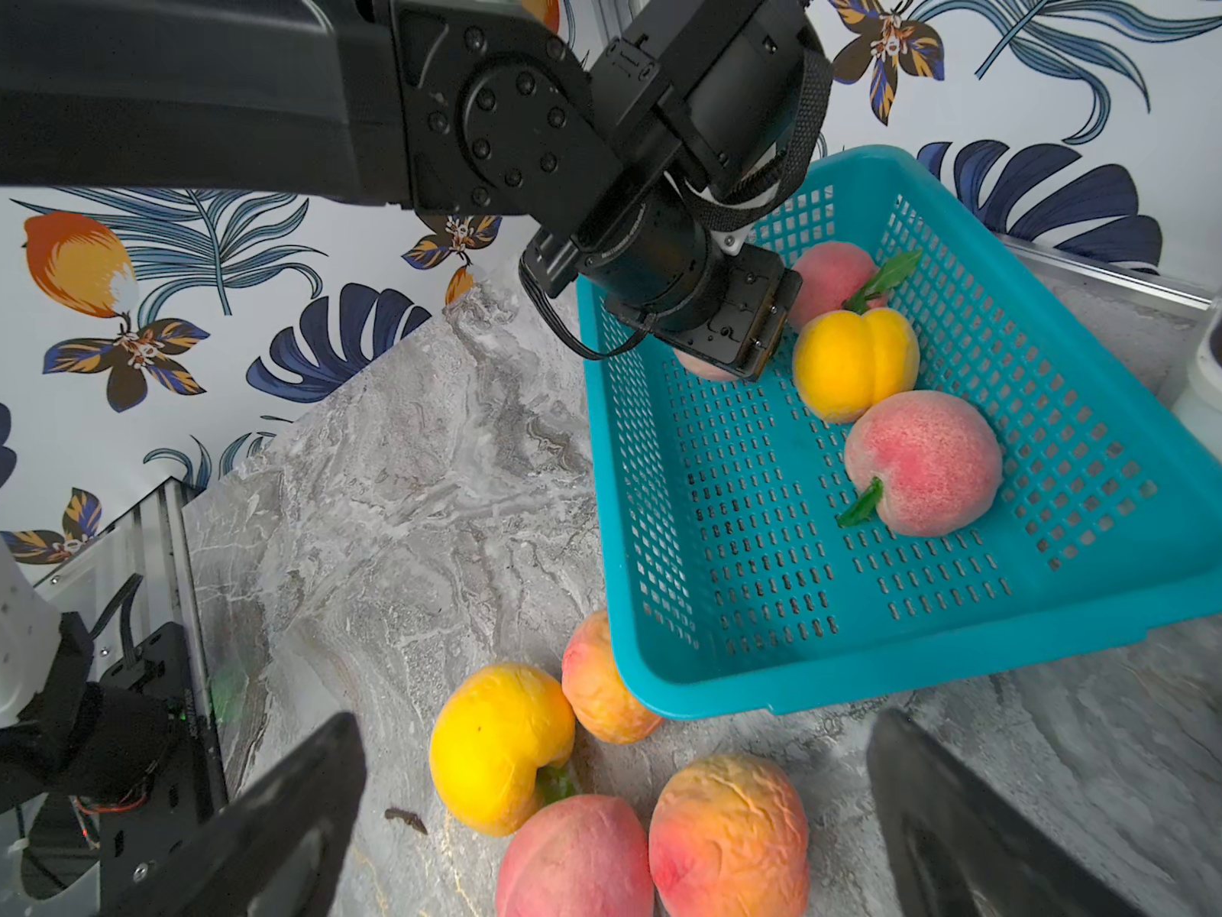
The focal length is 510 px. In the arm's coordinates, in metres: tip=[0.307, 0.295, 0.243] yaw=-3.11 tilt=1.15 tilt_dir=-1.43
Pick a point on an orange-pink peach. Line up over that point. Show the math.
Orange-pink peach: at (728, 834)
Going straight down, the gripper lands at: (714, 825)
Offset right in the image ≈ 0.006 m
Offset up in the image ≈ -0.003 m
Image right, in the arm's axes = (cos(yaw), sin(yaw)) = (cos(-3.11), sin(-3.11)) = (-1.000, -0.032)
Image up, in the arm's axes = (-sin(yaw), cos(yaw)) = (0.032, -1.000)
Move = offset right × image right + offset up × image up = 0.006 × (-1.000, -0.032) + (-0.003) × (0.032, -1.000) = (-0.006, 0.003) m
New position = tip + move = (0.307, 0.295) + (-0.006, 0.003) = (0.301, 0.298) m
Distance to move = √((-0.006)² + 0.003²) = 0.007 m
Lined up before moving (within 0.02 m)? 0.007 < 0.02, so yes
